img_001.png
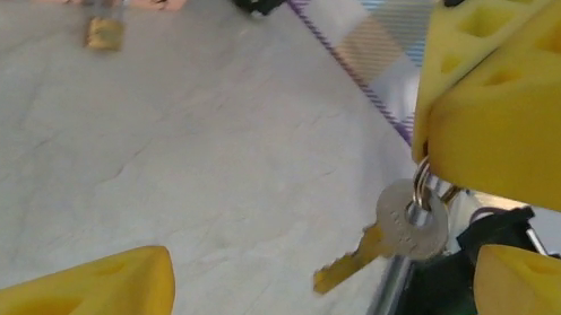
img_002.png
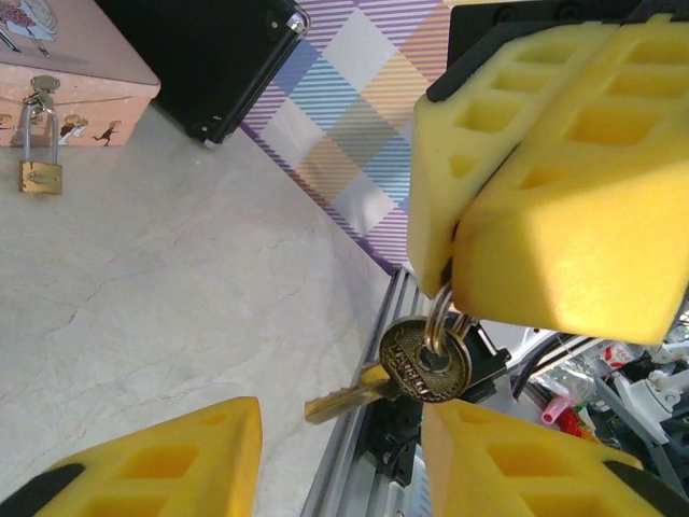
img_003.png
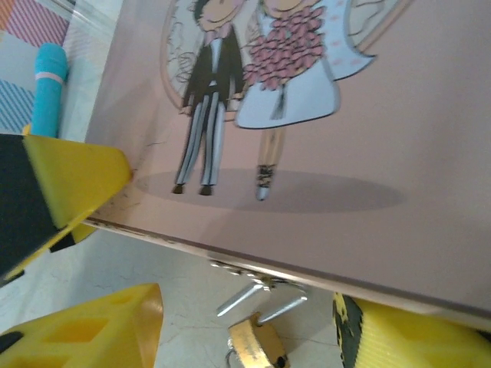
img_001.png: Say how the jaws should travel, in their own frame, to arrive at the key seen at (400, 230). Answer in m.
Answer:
Right: 0.015 m, up: 0.011 m, back: 0.000 m
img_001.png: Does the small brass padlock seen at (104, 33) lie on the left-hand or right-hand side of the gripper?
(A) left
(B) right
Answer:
A
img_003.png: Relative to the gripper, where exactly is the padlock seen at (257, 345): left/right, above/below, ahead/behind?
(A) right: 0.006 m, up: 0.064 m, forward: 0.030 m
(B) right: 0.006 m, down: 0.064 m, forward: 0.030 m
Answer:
B
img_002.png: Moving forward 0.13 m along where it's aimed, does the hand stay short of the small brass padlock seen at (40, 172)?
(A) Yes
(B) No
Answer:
A
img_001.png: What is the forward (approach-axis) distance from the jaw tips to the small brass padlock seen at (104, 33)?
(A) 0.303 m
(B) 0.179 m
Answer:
A
